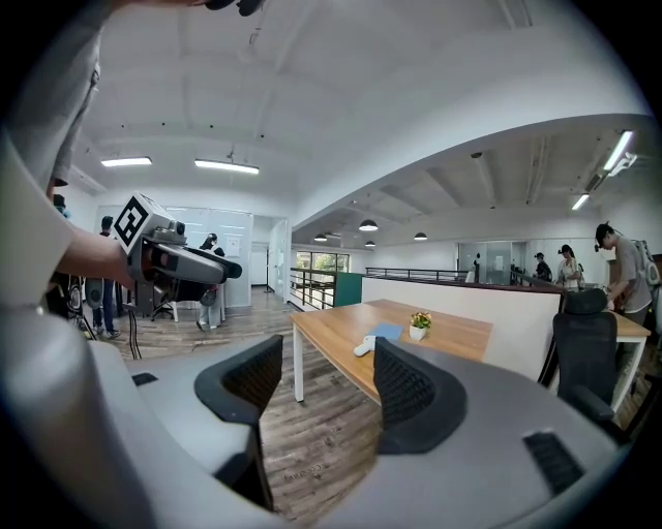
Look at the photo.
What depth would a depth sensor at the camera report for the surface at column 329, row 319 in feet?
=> 3.2
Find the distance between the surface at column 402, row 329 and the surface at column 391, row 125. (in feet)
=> 7.4
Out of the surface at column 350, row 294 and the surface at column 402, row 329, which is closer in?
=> surface at column 402, row 329
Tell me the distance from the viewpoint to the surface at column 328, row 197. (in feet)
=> 9.2
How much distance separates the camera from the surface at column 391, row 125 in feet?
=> 5.0
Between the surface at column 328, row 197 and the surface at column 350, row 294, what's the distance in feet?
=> 6.0
